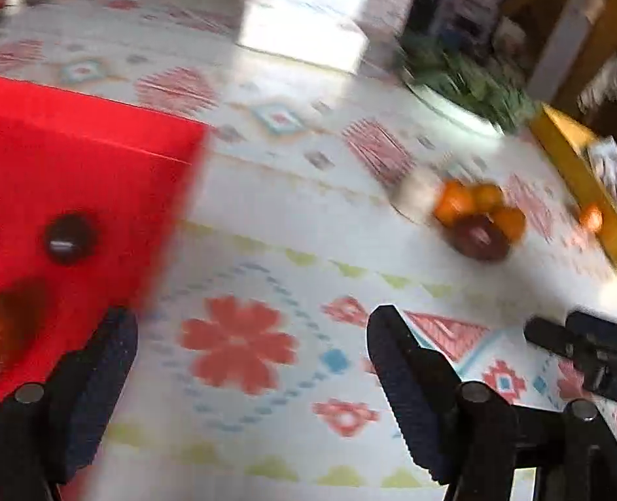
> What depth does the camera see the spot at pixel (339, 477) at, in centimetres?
about 16 cm
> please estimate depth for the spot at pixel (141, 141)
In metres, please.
about 0.23 m
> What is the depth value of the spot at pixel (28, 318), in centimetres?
about 15 cm
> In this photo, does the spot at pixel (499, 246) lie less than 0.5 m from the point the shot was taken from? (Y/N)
Y
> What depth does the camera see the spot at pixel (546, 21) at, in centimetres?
about 253 cm
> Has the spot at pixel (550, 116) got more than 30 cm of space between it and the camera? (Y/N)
Y
